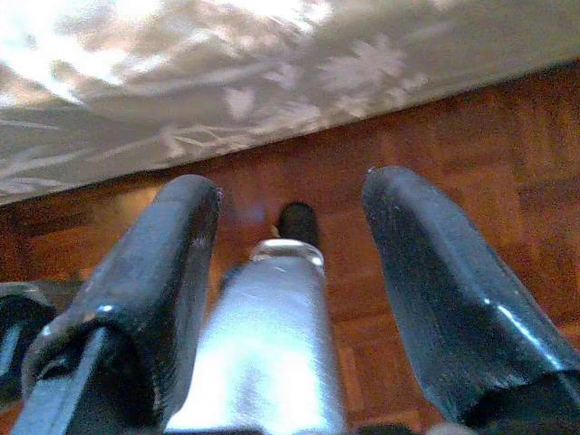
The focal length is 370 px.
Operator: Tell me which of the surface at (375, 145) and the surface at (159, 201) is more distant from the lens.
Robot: the surface at (375, 145)
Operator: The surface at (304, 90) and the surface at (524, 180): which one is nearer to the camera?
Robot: the surface at (304, 90)
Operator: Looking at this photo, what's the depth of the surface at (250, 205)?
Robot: about 68.0 cm
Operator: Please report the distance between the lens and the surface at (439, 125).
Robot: about 66.9 cm
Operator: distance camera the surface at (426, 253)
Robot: about 6.6 cm
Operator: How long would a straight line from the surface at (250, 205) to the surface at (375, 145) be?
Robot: about 25.7 cm
